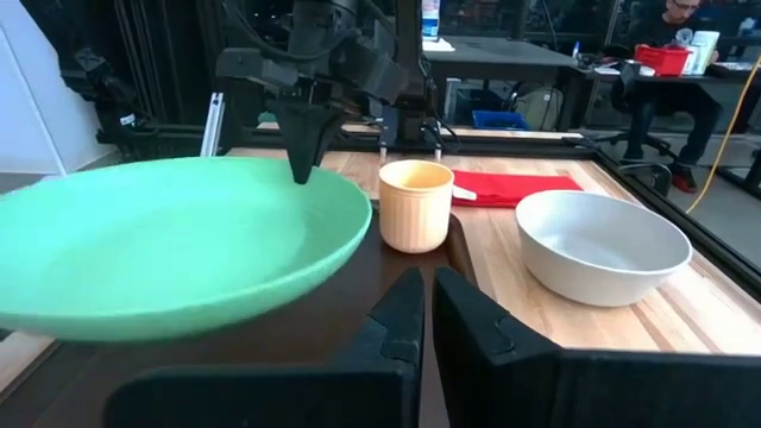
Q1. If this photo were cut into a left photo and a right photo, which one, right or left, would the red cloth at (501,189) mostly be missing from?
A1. Left

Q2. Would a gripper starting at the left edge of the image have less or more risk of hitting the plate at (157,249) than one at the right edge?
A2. More

